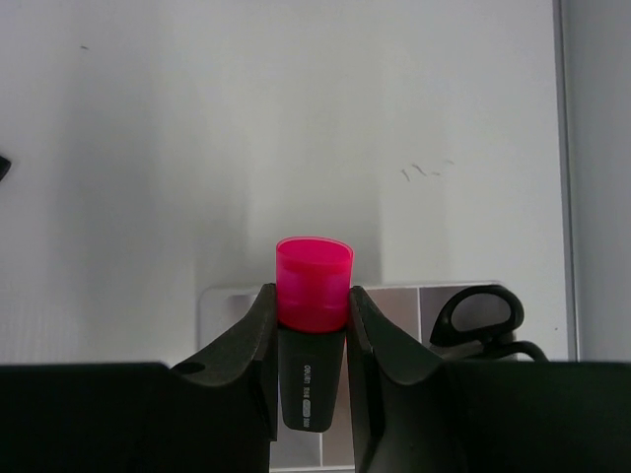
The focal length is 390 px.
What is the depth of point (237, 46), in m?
0.294
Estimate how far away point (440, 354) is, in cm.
23.6
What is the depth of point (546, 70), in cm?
46.0
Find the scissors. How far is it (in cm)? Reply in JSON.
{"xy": [498, 345], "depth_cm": 20.8}
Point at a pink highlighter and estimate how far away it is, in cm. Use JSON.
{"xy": [314, 266], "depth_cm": 12.6}
